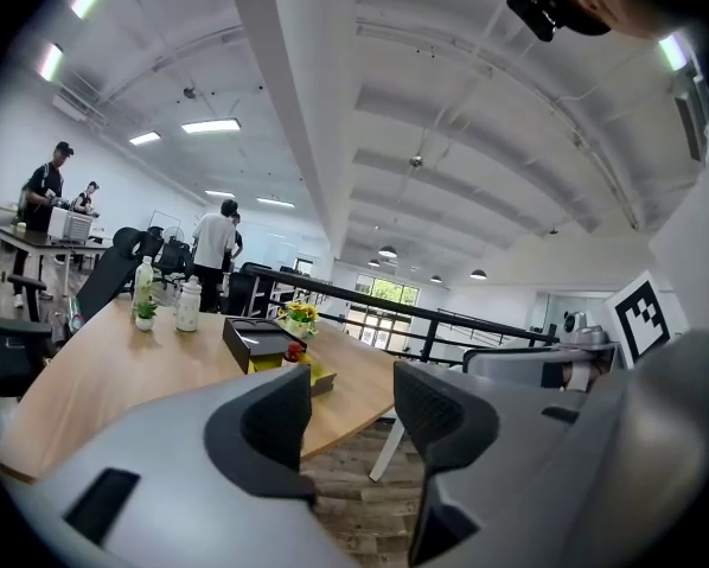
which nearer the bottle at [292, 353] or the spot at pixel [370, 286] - the bottle at [292, 353]
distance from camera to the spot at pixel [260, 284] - 1.40 meters
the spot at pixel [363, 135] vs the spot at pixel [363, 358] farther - the spot at pixel [363, 135]
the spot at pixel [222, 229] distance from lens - 1.82 meters
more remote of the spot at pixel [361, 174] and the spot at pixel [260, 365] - the spot at pixel [361, 174]
